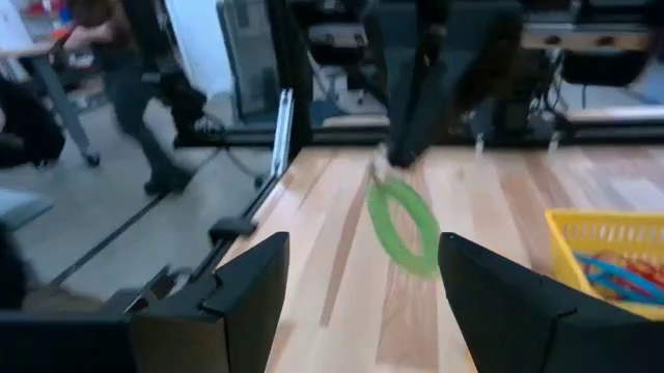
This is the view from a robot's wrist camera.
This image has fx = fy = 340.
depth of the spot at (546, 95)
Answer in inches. 20.3
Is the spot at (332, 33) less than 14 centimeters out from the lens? No
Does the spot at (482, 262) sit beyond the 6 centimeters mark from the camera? Yes
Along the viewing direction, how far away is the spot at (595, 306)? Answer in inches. 2.4
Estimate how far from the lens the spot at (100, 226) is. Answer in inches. 80.0
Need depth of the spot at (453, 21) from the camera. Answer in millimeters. 155
